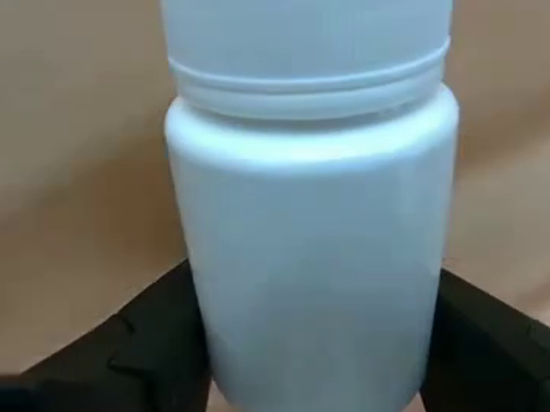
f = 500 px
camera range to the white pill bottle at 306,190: 5.7 cm
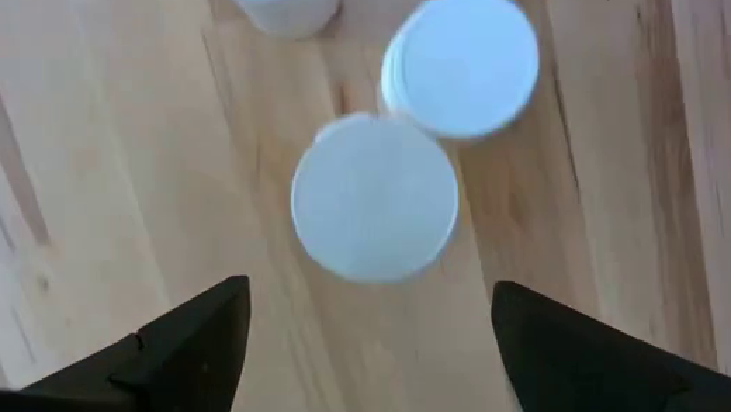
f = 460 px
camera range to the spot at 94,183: 18.7 cm
